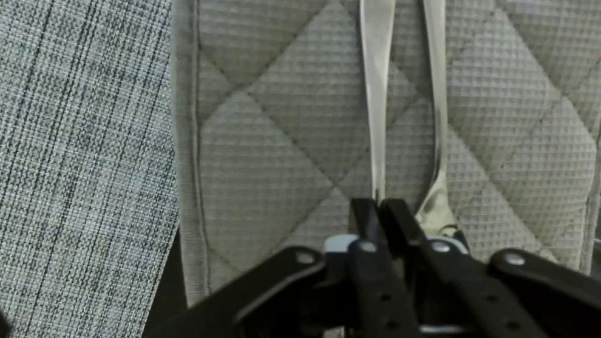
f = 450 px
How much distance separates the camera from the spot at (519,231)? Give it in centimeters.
21.3 centimetres

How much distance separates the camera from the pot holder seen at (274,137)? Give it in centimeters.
17.2 centimetres

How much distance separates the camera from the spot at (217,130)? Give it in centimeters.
16.7 centimetres

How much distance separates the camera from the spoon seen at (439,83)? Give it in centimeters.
18.4 centimetres

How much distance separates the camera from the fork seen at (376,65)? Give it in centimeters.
17.6 centimetres

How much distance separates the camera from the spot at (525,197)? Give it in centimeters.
21.0 centimetres

